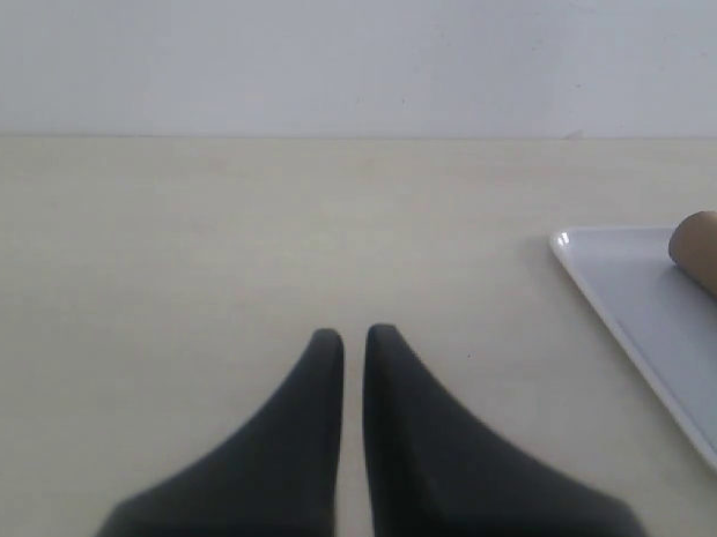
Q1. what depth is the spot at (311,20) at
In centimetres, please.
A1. 60.4cm.

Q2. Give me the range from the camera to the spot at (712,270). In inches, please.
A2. 17.3in.

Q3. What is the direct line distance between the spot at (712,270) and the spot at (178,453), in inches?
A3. 15.7in.

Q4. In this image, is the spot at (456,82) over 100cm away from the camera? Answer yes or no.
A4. No.

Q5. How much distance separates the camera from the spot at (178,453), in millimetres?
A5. 314mm.

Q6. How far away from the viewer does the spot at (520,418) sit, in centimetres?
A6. 34.4cm.

